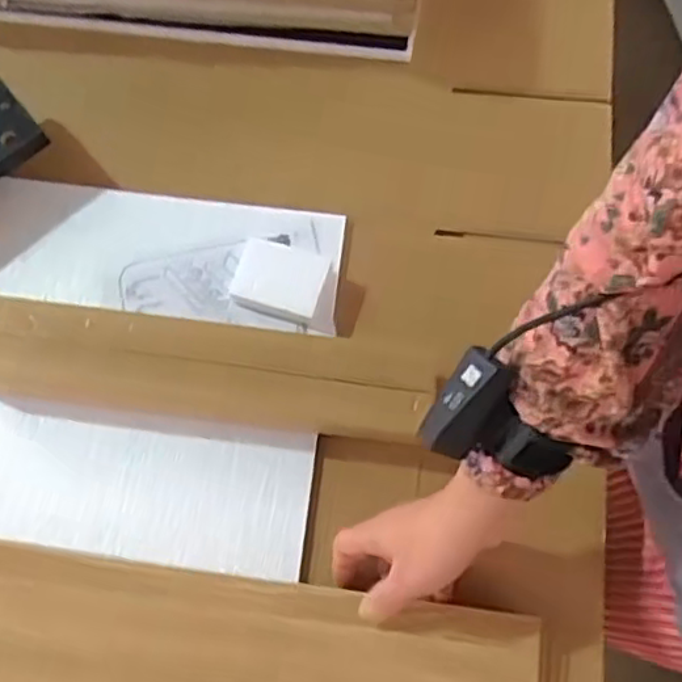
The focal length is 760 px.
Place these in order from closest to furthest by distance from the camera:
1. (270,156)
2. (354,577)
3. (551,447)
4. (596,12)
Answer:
(551,447), (354,577), (270,156), (596,12)

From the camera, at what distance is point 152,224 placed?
28.89 inches

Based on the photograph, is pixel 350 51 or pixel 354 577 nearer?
pixel 354 577

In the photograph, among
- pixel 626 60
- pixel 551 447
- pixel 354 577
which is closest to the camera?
pixel 551 447

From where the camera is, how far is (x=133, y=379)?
2.092 ft

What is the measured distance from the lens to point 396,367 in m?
0.640

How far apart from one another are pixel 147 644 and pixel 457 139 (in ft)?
1.805

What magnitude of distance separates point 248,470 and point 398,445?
0.134 meters

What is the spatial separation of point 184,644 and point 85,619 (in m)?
0.083

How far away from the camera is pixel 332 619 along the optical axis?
607 millimetres

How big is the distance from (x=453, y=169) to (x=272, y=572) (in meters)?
0.432

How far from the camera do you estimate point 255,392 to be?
0.639 m

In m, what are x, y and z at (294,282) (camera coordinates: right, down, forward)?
(-0.043, -0.053, 0.692)

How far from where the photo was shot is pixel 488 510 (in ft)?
1.719

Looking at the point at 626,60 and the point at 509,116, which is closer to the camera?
the point at 509,116

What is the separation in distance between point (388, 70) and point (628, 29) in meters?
1.116

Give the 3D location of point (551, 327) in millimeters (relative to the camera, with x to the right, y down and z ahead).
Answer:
(126, -8, 468)

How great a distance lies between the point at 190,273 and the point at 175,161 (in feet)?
0.516

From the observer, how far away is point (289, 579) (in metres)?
0.630

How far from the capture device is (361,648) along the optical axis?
0.602 meters

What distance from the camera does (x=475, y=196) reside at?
2.595 feet

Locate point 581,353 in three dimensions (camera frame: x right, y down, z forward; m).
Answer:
(0.141, 0.007, 0.459)

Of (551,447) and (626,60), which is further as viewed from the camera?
(626,60)
